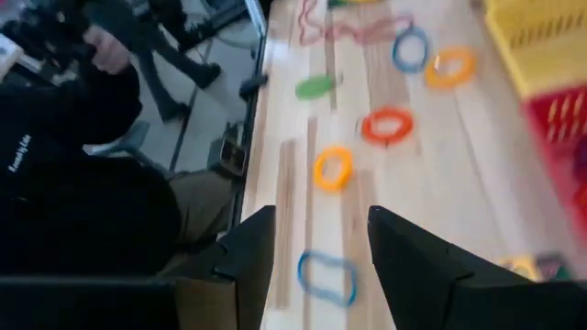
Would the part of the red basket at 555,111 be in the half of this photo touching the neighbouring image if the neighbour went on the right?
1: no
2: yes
2: yes
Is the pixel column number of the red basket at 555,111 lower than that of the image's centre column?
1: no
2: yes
1: no
